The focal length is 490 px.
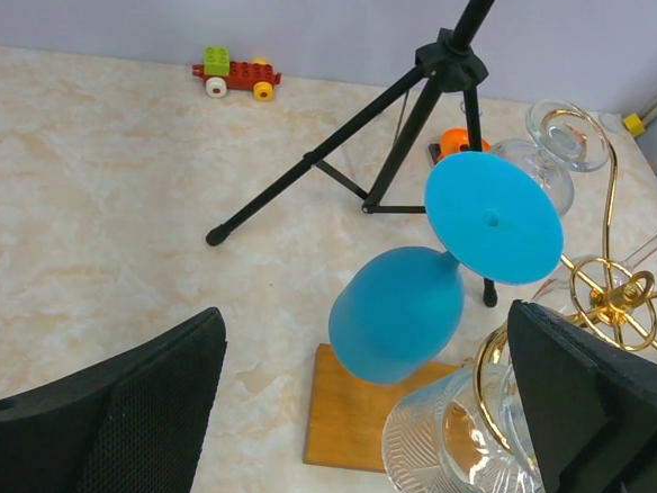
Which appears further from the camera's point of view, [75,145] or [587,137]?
[75,145]

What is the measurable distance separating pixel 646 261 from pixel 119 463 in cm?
86.0

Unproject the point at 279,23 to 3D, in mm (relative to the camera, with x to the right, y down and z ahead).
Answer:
(-66, -307, 678)

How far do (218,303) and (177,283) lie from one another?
0.050 meters

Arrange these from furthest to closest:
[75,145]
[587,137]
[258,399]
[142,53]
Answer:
1. [142,53]
2. [75,145]
3. [258,399]
4. [587,137]

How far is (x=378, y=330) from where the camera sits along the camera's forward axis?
30.6 centimetres

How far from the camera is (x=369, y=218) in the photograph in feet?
2.142

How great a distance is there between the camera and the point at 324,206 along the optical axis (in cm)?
64.6

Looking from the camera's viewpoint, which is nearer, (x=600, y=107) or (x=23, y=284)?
(x=23, y=284)

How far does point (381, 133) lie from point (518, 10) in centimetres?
27.5

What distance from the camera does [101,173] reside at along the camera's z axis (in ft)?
1.946

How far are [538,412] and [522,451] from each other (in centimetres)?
7.5

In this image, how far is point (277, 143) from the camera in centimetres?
68.3

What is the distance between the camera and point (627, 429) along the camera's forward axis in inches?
3.06

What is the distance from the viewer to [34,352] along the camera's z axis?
47.6 cm

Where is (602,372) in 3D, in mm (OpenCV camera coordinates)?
(52, 24, 87)

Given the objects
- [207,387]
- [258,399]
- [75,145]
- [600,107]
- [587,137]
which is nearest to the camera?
[207,387]

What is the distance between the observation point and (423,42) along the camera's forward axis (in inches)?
28.93

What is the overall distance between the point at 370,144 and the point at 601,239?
40.2cm

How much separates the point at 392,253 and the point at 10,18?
598mm

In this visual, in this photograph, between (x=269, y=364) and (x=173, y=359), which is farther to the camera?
(x=269, y=364)

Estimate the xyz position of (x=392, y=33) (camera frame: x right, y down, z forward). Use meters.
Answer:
(0.095, -0.316, 0.715)

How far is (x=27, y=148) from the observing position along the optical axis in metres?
0.588
